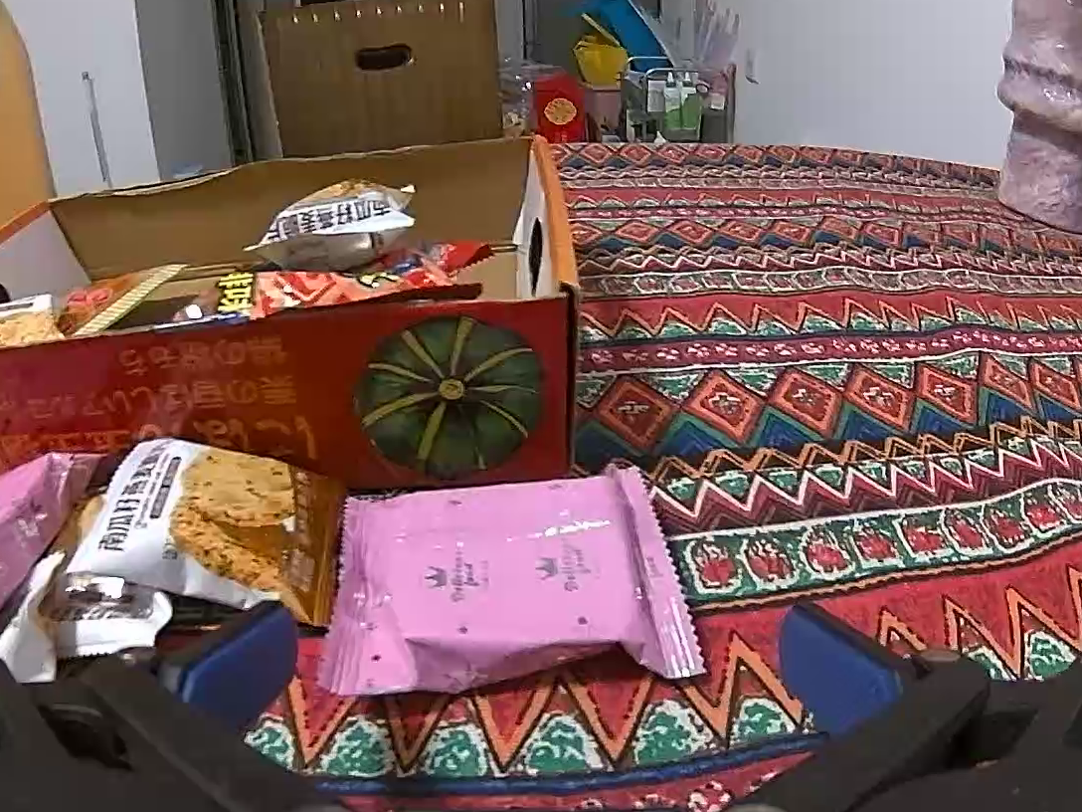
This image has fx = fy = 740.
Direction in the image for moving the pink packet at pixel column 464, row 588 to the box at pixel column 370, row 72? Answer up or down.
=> up
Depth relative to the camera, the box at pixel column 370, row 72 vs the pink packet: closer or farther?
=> farther
